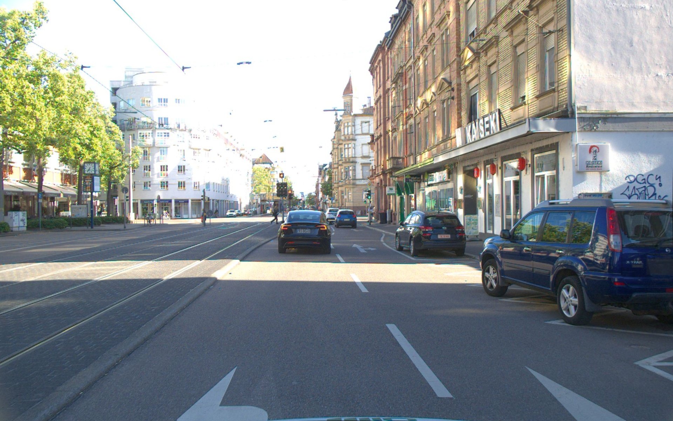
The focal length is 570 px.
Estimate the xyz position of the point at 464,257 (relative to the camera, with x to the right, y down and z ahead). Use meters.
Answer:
(4.03, 1.57, 18.57)

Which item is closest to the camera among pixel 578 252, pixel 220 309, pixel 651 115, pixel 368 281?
pixel 578 252

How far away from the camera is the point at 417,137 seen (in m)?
40.6

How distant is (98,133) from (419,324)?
173ft

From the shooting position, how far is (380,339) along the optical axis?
6.91m

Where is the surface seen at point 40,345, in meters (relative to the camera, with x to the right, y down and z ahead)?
(-3.39, 1.47, 6.36)

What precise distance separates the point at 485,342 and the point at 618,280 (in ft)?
6.46

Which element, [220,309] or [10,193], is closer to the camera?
[220,309]

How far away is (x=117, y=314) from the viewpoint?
8132 millimetres

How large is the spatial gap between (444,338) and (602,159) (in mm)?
12074

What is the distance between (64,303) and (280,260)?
842 centimetres

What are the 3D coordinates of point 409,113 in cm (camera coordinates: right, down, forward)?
(518, -687, 4353)

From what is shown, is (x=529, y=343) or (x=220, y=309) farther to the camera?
(x=220, y=309)

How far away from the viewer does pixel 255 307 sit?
29.5 feet

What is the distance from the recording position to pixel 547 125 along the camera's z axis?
660 inches

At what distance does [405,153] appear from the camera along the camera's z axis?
44.9 metres

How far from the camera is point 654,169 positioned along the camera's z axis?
17.1m

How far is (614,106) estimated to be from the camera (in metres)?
17.0

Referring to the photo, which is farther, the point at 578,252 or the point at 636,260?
the point at 578,252

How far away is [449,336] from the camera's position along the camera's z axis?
23.1ft

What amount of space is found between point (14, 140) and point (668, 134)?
39.5 metres

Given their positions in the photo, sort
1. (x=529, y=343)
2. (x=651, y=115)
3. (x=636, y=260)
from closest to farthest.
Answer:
(x=529, y=343) → (x=636, y=260) → (x=651, y=115)

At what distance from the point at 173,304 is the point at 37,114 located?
35.3 m
